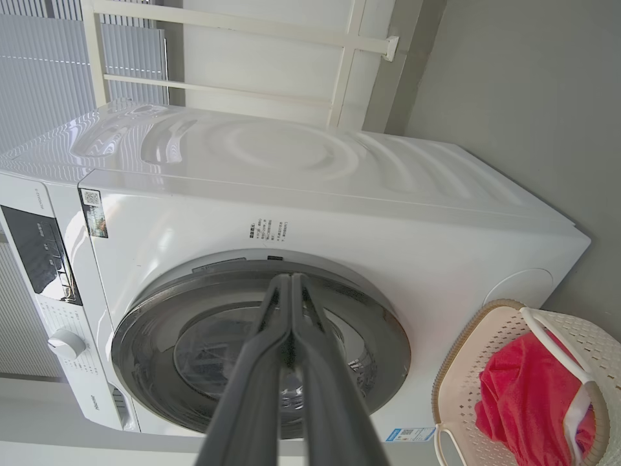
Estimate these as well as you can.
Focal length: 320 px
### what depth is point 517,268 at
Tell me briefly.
Point 517,268 sits 458 millimetres from the camera.

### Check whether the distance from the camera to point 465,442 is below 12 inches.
no

